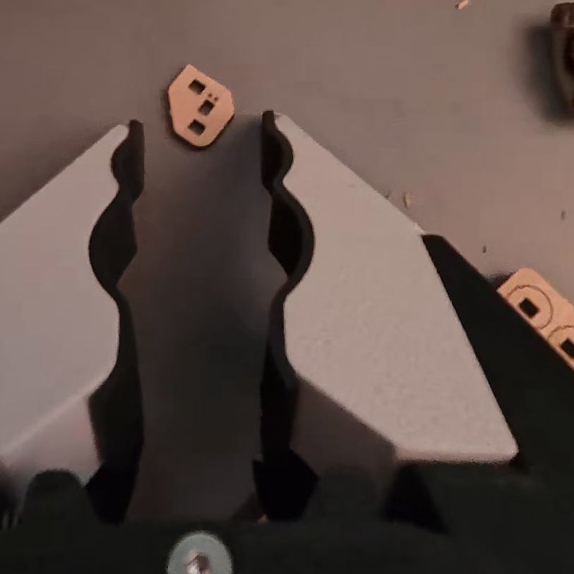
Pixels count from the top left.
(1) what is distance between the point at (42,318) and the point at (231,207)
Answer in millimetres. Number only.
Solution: 78
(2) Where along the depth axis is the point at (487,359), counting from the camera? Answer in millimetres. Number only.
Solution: 81
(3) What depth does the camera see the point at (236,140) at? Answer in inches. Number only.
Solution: 5.9
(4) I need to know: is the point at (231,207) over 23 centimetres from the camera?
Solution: No
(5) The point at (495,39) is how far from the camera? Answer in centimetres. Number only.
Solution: 15.7
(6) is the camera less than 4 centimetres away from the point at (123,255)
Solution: No
